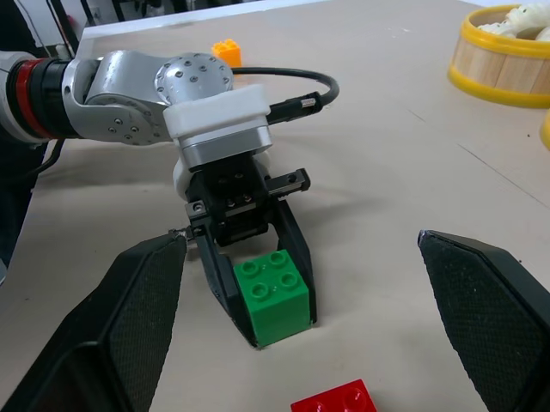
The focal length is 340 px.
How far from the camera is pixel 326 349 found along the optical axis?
6.92 inches

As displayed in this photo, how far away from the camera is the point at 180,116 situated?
16.0 cm

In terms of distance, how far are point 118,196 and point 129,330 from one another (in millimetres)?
250

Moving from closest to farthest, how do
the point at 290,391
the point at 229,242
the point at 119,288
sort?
the point at 119,288
the point at 290,391
the point at 229,242

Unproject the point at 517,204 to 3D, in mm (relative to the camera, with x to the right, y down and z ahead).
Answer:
(183, -1, 249)

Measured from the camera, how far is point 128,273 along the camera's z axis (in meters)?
0.070

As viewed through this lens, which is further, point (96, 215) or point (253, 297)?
point (96, 215)

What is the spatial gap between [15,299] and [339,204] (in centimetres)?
22.9

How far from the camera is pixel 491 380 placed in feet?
0.229

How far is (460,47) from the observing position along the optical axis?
1.339ft

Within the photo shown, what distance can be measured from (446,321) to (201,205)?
149 millimetres

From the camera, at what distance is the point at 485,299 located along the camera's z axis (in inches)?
2.82

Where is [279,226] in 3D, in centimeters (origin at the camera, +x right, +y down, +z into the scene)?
(0.5, 1.3, 20.9)

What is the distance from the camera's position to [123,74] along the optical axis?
23.0 cm

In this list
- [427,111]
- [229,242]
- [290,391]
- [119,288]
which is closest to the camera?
[119,288]

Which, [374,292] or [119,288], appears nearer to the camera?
[119,288]

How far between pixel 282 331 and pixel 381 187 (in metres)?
0.148

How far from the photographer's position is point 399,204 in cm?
25.5

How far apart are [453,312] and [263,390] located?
4.38 inches

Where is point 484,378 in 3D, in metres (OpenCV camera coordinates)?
(0.046, 0.037, 0.072)

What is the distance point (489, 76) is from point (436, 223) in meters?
0.249

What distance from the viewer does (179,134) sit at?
0.527ft

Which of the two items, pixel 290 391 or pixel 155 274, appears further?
pixel 290 391
